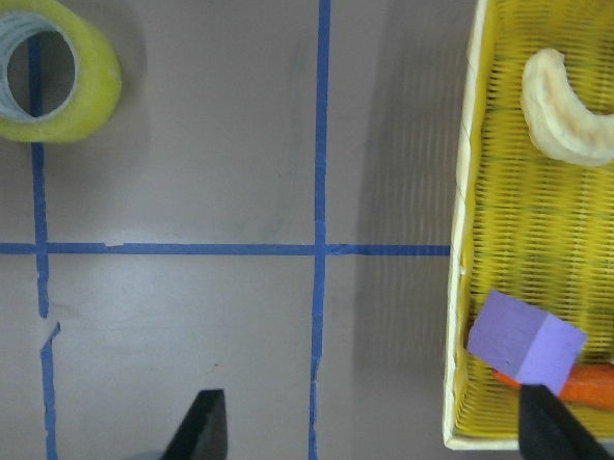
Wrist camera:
planar TCP move to the roll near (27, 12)	left by 24.1 cm, up by 19.4 cm
required lateral move for the yellow woven basket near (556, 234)	right
Cam-frame end effector up/down to face the yellow woven basket	up
TCP to the roll along tool axis	21.4 cm
